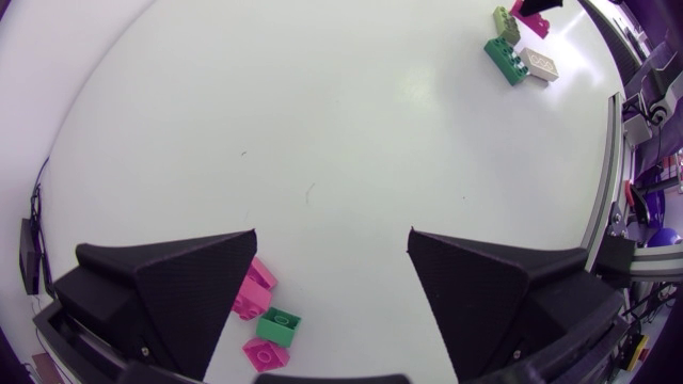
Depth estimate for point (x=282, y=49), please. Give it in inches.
10.0in.

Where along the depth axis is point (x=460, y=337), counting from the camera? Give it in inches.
2.4in.

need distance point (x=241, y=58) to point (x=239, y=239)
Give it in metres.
0.244m.

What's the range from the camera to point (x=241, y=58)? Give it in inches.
10.1in.

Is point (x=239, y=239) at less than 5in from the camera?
Yes.

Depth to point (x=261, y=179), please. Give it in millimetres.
224mm.

